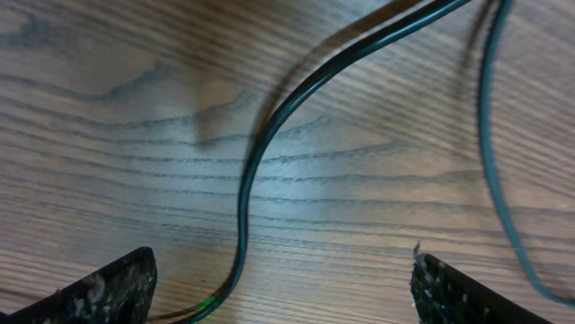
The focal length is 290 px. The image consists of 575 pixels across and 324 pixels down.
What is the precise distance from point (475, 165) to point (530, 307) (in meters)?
0.140

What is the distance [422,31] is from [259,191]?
88 mm

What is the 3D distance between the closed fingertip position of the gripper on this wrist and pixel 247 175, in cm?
4.4

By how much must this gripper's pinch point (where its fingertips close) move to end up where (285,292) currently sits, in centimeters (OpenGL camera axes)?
(-0.1, -4.4, -7.9)

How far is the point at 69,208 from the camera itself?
13.3 centimetres

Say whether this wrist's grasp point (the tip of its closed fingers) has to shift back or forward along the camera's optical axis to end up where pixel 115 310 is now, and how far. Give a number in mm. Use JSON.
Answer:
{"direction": "back", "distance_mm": 19}

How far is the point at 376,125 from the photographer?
11.6cm

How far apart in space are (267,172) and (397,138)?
0.056 metres

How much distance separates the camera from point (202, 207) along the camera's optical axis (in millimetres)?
136

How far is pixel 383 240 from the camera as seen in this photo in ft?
0.500

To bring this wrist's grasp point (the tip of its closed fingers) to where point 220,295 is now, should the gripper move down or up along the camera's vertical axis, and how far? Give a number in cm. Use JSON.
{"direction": "down", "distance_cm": 4.3}

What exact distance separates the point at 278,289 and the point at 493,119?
139mm

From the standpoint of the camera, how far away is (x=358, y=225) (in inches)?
5.73

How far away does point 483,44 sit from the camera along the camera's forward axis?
0.328ft

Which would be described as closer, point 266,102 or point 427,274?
point 427,274

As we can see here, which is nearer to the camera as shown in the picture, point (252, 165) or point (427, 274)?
point (427, 274)

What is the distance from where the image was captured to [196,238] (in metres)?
0.146

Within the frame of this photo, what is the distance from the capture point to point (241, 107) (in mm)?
110

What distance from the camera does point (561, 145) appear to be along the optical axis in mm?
124

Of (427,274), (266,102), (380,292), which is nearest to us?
(427,274)

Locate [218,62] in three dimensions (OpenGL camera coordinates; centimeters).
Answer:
(-2.4, 3.4, -10.0)

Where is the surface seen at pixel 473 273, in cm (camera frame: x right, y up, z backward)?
(10.9, -6.5, -17.1)

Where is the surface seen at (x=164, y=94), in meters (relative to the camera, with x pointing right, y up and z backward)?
(-0.045, 0.025, -0.106)

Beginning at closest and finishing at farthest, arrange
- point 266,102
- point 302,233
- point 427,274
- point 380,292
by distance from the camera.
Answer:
point 427,274, point 266,102, point 302,233, point 380,292

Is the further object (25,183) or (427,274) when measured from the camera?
(25,183)

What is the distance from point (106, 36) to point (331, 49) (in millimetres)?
74
